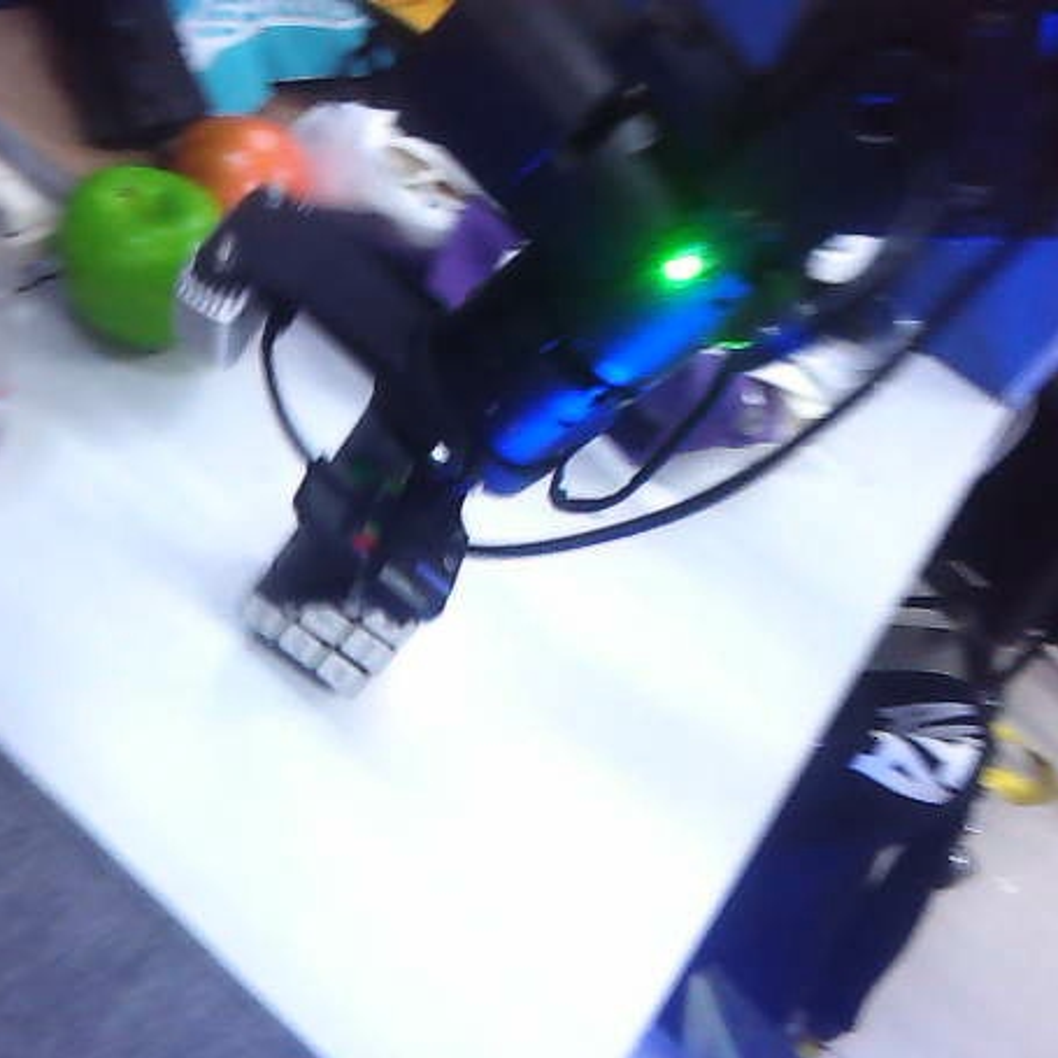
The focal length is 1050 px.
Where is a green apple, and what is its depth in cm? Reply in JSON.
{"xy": [136, 222], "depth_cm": 47.0}
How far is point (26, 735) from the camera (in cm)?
37.4
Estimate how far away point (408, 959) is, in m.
0.367
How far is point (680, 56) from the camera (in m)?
0.248
